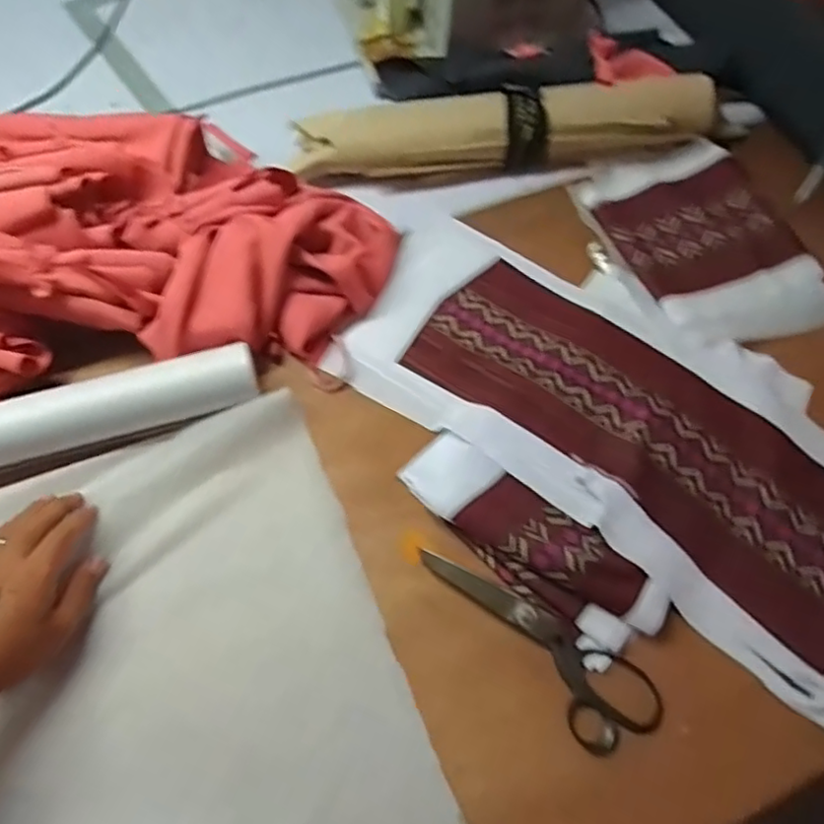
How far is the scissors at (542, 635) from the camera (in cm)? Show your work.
Opposite edges: (426, 549), (606, 756)
Actual size across the view ≈ 21.3 cm
Size in the image = √((606 − 426)² + (756 − 549)²) = 274 px
Focal length ≈ 630 px
Depth = focal length × actual size / size in the image = 630 × 21.3 / 274 = 49.0 cm
